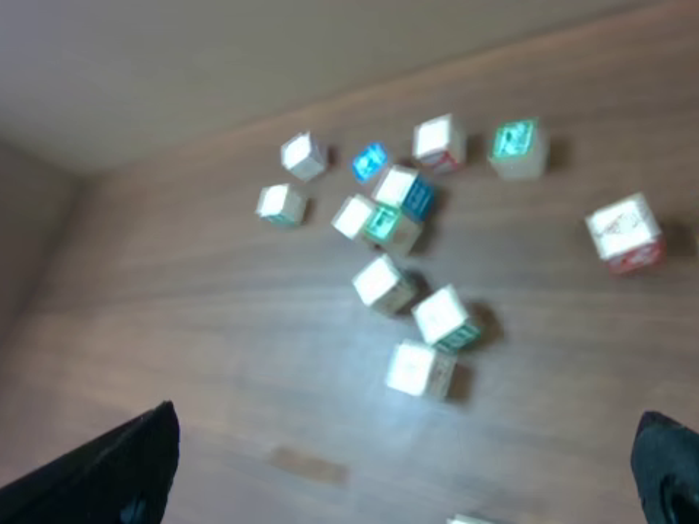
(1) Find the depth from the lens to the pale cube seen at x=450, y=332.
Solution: 0.312m.
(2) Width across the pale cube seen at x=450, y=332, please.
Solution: 0.034m.
